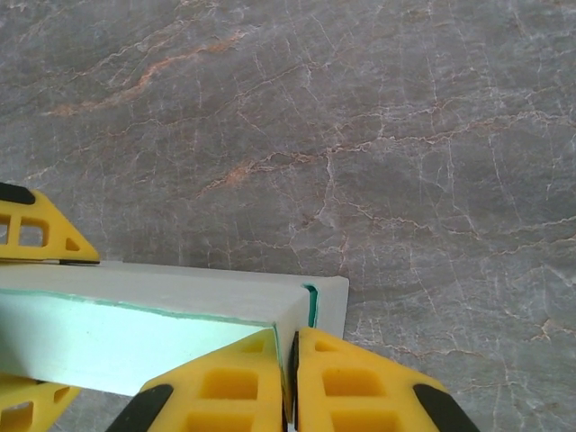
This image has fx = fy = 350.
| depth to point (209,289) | 4.2 inches |
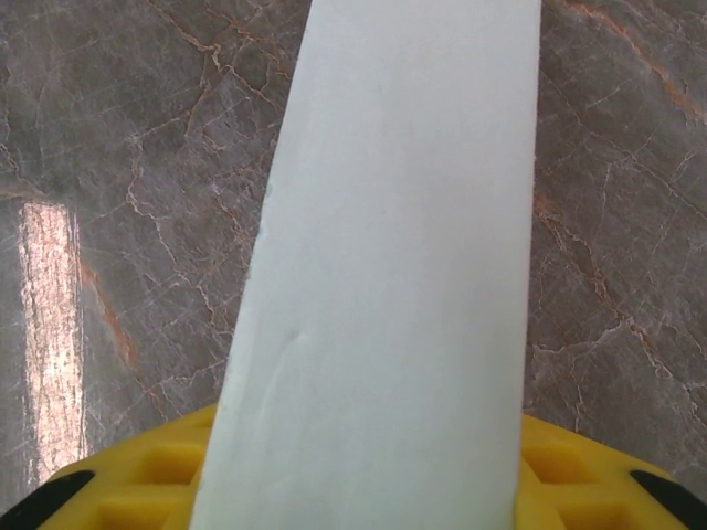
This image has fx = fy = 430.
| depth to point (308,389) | 2.4 inches |
